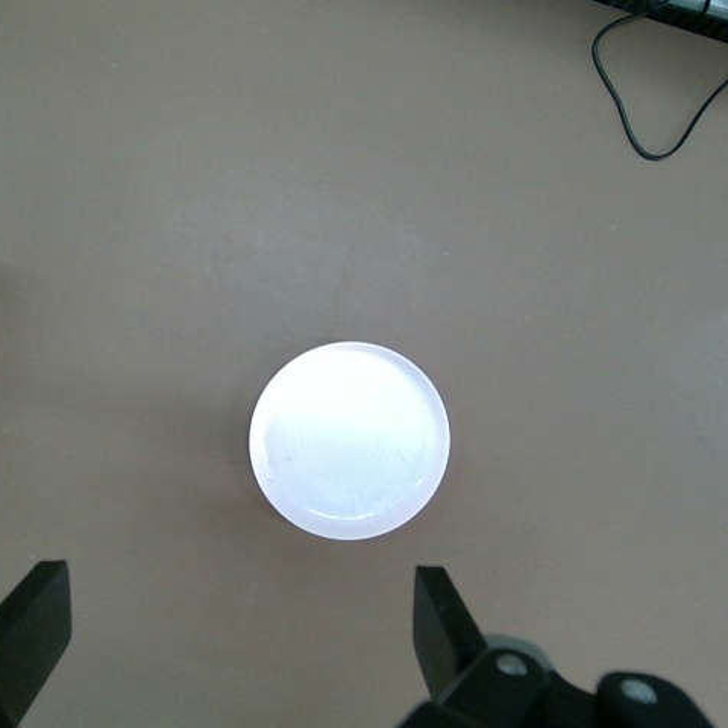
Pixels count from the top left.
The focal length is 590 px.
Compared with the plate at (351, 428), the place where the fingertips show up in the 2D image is lower.
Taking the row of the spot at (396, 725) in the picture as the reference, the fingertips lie above it.
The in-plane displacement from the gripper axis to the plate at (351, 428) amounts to 8 cm right and 4 cm down.
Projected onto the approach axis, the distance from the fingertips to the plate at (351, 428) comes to 38 cm.
